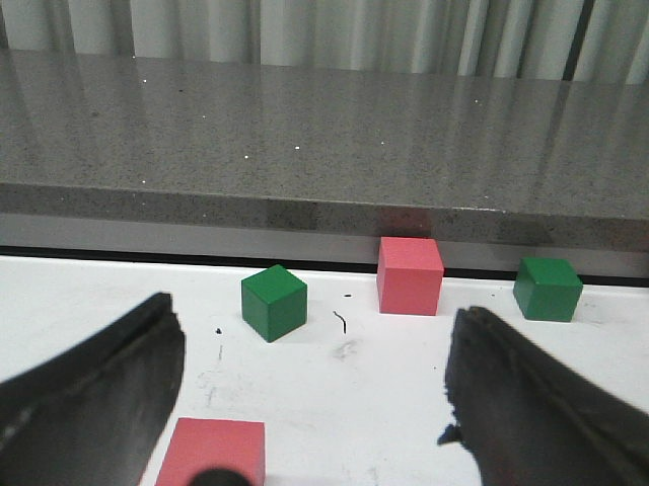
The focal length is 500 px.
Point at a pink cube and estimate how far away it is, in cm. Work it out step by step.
Pixel: (411, 267)
Endpoints: (409, 313), (412, 238)
Apparent span = √((412 - 409)² + (313 - 238)²) = 75 px
True span ≈ 8.0 cm
Depth = focal length × true span / apparent span = 500 × 8.0 / 75 = 53.3 cm
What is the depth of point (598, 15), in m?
1.047
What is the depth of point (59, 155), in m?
0.615
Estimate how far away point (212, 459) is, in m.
0.310
